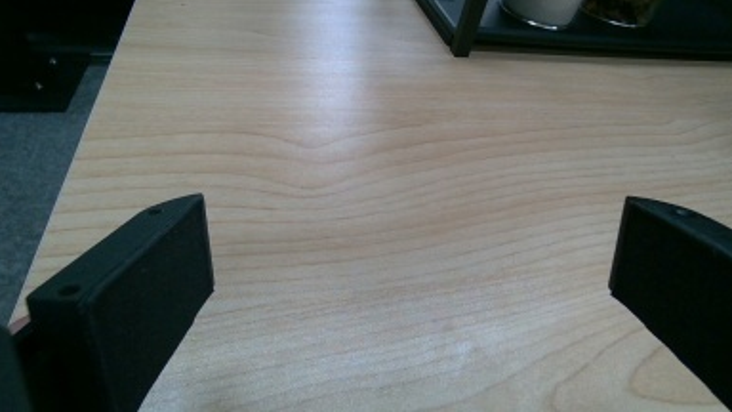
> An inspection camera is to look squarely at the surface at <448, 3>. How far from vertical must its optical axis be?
~4 deg
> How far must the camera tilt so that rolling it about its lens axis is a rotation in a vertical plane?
~48 deg
